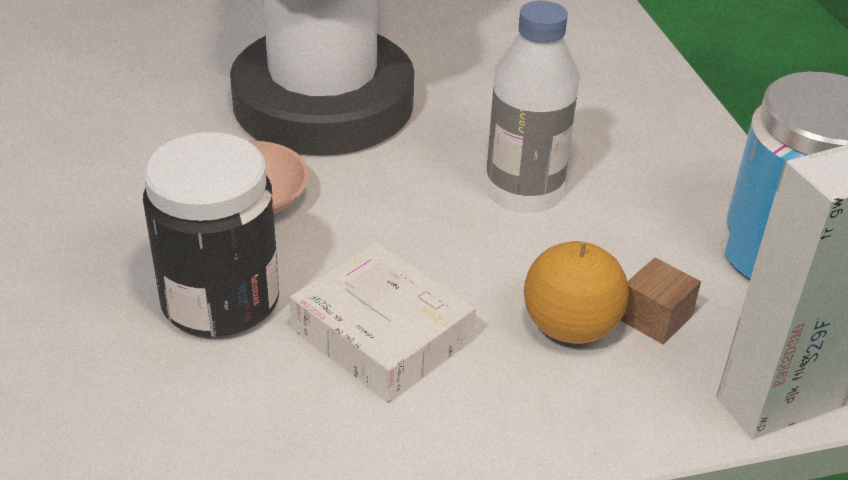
farther of the bottle at column 532, row 113 and the jar at column 211, row 233	the bottle
the point at column 356, row 179 observed depth	79.2 cm
distance the box at column 382, row 320 to the point at column 637, row 184	24.9 cm
distance from camera to the block at column 660, row 300	66.2 cm
true distance the bottle at column 532, row 113 to the point at column 352, row 221	14.2 cm
